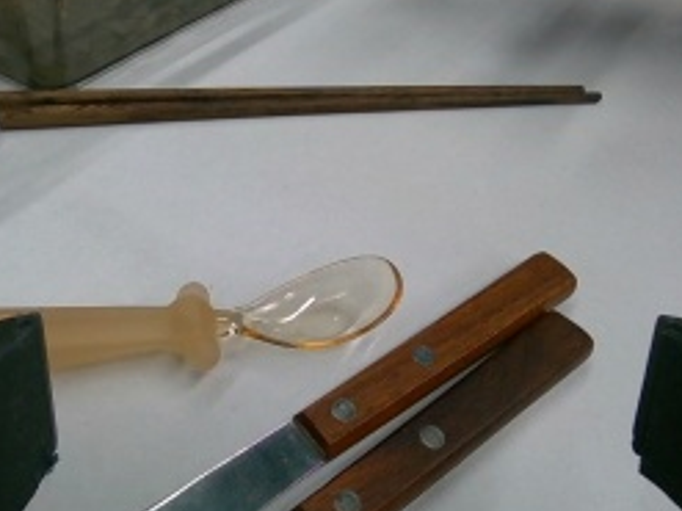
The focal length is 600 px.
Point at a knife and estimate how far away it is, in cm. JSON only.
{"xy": [385, 481], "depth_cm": 13.2}
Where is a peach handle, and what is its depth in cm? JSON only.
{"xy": [98, 335], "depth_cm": 14.6}
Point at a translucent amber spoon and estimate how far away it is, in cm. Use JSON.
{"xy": [327, 305], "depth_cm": 17.4}
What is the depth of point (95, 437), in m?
0.14
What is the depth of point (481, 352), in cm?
16.1
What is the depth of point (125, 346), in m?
0.15
